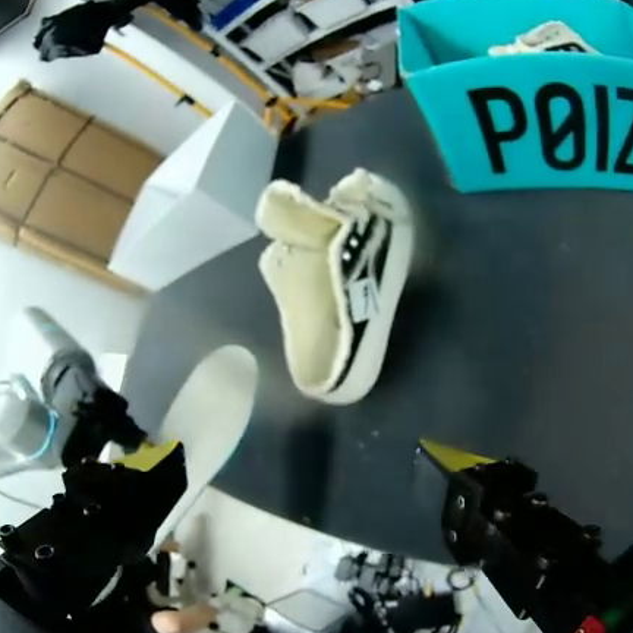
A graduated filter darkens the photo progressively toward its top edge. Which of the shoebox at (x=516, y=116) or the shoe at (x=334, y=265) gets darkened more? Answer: The shoebox
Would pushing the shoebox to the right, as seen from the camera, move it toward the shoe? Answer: No
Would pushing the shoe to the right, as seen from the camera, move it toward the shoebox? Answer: Yes
